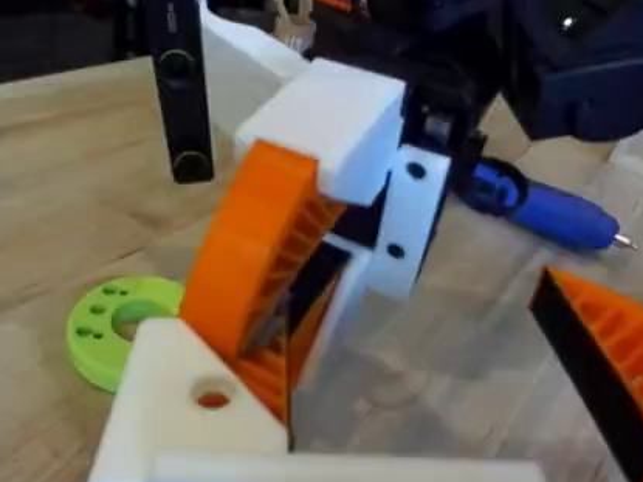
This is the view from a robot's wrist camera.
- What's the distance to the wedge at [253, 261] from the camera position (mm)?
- 133 millimeters.
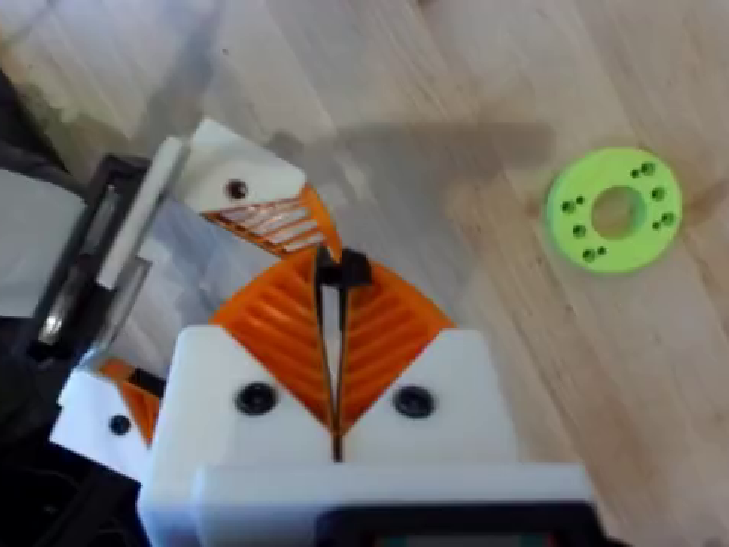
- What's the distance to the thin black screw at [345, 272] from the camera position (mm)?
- 183 millimeters.
